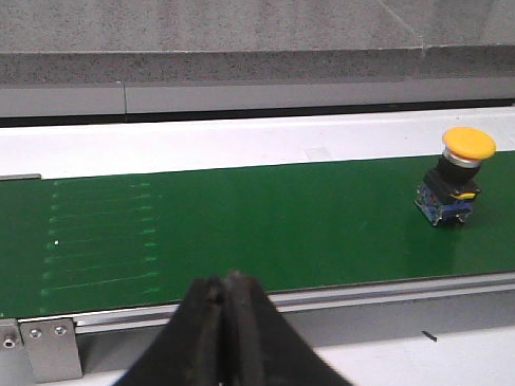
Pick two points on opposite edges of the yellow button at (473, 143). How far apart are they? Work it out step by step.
True size ≈ 3.7 cm
Endpoints: (445, 143), (495, 143)
Size in pixels = 495 - 445 = 50 px
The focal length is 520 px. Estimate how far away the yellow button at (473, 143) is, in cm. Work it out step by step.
Depth = focal length × true size / size in pixels = 520 × 3.7 / 50 = 38.5 cm
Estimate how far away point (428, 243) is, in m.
0.411
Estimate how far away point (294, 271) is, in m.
0.383
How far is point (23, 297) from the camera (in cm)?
35.1
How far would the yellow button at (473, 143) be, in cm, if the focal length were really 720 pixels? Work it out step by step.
Depth = focal length × true size / size in pixels = 720 × 3.7 / 50 = 53.3 cm
